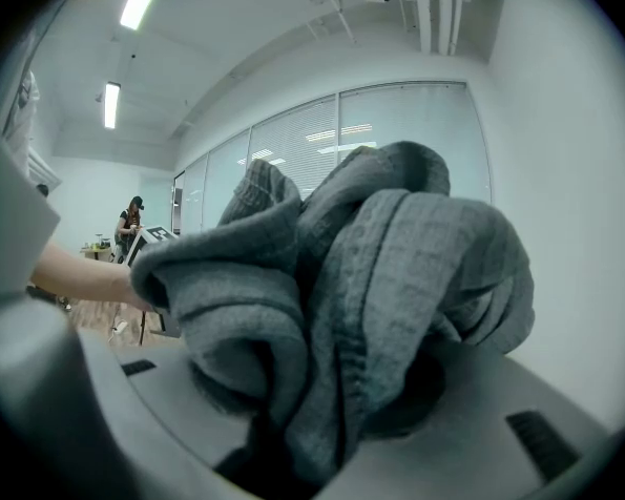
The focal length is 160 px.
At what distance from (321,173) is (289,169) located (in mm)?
335

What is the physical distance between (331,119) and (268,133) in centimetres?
70.8

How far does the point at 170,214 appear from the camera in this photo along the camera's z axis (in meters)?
2.955

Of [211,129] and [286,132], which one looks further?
[211,129]

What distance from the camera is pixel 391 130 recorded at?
0.881 metres

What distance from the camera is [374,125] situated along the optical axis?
93.0 cm

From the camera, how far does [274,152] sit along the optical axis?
1.365 m

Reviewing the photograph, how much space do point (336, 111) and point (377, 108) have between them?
1.108ft

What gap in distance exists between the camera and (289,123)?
1.262 metres

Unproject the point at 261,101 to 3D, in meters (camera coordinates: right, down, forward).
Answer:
(-0.618, -1.743, 1.383)

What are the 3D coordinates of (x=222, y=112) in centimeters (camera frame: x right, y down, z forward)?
(-141.5, -210.1, 176.5)

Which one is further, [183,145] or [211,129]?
[183,145]

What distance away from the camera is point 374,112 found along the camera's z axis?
912 millimetres

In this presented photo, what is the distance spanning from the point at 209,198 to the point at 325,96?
193.7 cm

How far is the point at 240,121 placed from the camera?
1.565 metres

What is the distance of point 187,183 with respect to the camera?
7.860 feet

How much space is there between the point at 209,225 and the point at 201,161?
1.206 metres

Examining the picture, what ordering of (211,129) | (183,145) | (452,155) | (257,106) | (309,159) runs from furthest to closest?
(183,145) > (211,129) > (257,106) > (309,159) > (452,155)

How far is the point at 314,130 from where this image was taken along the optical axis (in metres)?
1.152

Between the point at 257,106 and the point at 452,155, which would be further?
the point at 257,106

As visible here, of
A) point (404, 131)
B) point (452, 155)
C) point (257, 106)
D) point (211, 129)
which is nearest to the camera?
point (452, 155)

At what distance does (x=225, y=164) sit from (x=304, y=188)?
1335 mm

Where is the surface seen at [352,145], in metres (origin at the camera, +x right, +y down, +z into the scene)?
(0.299, -0.783, 1.031)
